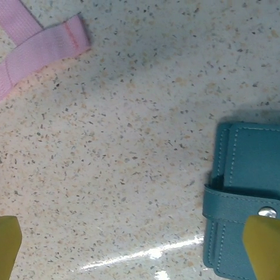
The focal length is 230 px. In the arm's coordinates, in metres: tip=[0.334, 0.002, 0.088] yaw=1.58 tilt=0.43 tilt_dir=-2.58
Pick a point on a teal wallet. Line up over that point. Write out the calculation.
Teal wallet: at (266, 187)
Going straight down, the gripper lands at: (155, 179)
Error right in the image ≈ 0.070 m
Error up in the image ≈ 0.002 m
Image right, in the arm's axes = (cos(yaw), sin(yaw)) = (cos(1.58), sin(1.58)) = (-0.009, 1.000)
Image up, in the arm's axes = (-sin(yaw), cos(yaw)) = (-1.000, -0.009)
Move = error right × image right + error up × image up = 0.070 × (-0.009, 1.000) + 0.002 × (-1.000, -0.009) = (-0.003, 0.070) m
Target = tip + move = (0.334, 0.002) + (-0.003, 0.070) = (0.331, 0.072) m
Distance to move = √((-0.003)² + 0.070²) = 0.070 m
Lined up before moving (within 0.02 m)? 0.070 ≥ 0.02, so no
